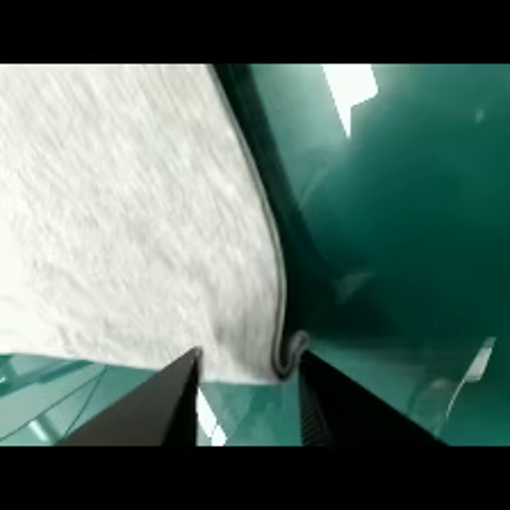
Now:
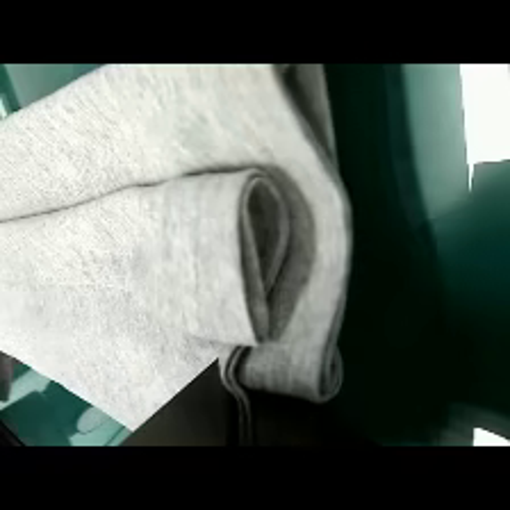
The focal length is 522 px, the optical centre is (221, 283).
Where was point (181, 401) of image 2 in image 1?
on the gripper
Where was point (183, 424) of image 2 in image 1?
on the gripper
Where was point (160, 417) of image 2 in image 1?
on the gripper
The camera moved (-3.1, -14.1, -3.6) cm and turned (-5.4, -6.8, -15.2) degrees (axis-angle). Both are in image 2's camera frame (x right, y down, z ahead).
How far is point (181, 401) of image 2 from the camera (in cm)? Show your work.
Same point in image 1: it moves with the camera, so can't triangulate
Estimated depth ≈ 12.5 cm
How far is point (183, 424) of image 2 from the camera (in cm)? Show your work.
Same point in image 1: it moves with the camera, so can't triangulate
Estimated depth ≈ 11.2 cm
